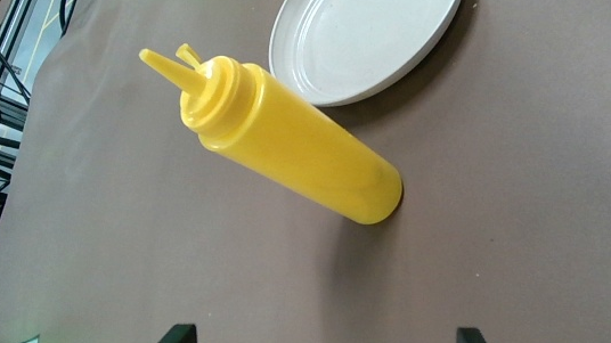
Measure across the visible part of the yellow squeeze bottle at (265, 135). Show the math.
Actual size ≈ 4.5 cm
Endpoints: (249, 168), (288, 89)
Apparent size = sqrt((288 - 249)^2 + (168 - 89)^2) = 88 px
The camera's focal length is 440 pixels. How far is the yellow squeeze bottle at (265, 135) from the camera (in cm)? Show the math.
Depth = focal length * actual size / apparent size = 440 * 4.5 / 88 = 22.5 cm
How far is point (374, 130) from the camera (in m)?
0.341
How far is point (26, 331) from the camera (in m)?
0.544
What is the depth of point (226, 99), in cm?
19.9
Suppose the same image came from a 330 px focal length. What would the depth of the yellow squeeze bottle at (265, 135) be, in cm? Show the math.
Depth = focal length * actual size / apparent size = 330 * 4.5 / 88 = 16.9 cm
